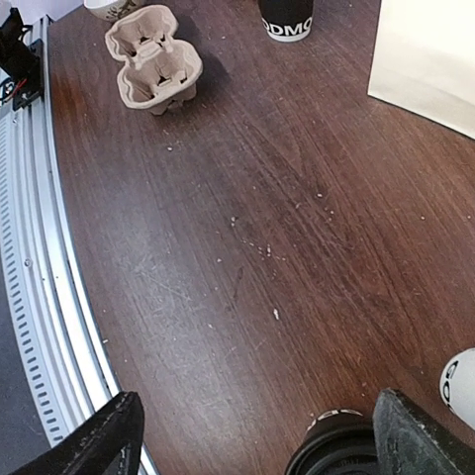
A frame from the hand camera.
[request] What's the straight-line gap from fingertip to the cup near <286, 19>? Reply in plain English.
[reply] Straight-line range from the fingertips to the cup near <286, 19>: 421 mm.
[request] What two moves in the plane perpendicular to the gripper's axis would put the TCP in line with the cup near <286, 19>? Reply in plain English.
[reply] In the end effector's frame, pointing the fingers straight at the cup near <286, 19> calls for a shift of 38 mm right and 190 mm up.
